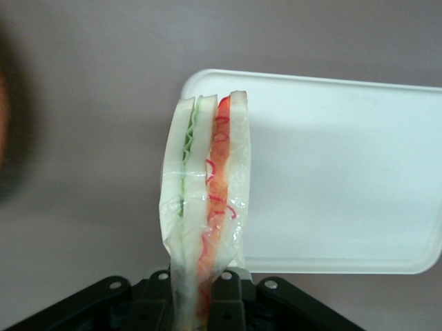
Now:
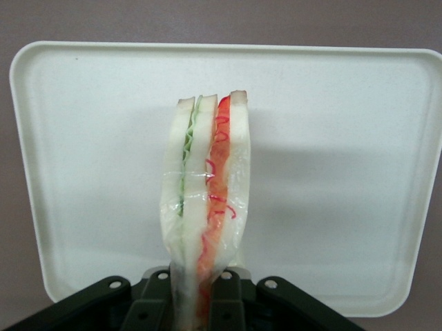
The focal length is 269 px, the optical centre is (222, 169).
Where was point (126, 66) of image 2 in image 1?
[268, 89]
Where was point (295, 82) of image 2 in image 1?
[387, 108]
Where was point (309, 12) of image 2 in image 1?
[406, 58]
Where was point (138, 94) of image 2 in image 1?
[273, 111]
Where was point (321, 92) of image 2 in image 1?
[403, 115]
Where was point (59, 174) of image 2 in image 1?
hidden
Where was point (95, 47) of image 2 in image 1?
[247, 74]
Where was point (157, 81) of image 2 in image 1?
[289, 101]
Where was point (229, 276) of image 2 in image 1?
on the gripper
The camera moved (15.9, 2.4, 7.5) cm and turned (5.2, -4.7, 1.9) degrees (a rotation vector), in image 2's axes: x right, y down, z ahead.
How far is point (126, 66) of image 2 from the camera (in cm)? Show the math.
Match in image 1: (268, 89)
Lens distortion: small
With the camera's turn undone = (268, 89) rotated by (-5.2, 4.7, -1.9) degrees = (287, 112)
Shift in x = 287 - 126 = 161 px
Pixels from centre = 287 - 222 = 65 px
Depth = (focal length * move right - pixels from centre * move ahead) / shift = (269 * 15.9 - 65 * 7.5) / 161 = (4277.1 - 487.5) / 161 = 3789.6 / 161 = 23.5 cm
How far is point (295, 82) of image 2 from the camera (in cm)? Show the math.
Match in image 1: (387, 108)
Lens distortion: small
With the camera's turn undone = (387, 108) rotated by (-5.2, 4.7, -1.9) degrees = (414, 125)
Shift in x = 414 - 295 = 119 px
Pixels from centre = 414 - 222 = 192 px
Depth = (focal length * move right - pixels from centre * move ahead) / shift = (269 * 15.9 - 192 * 7.5) / 119 = (4277.1 - 1440) / 119 = 2837.1 / 119 = 23.8 cm
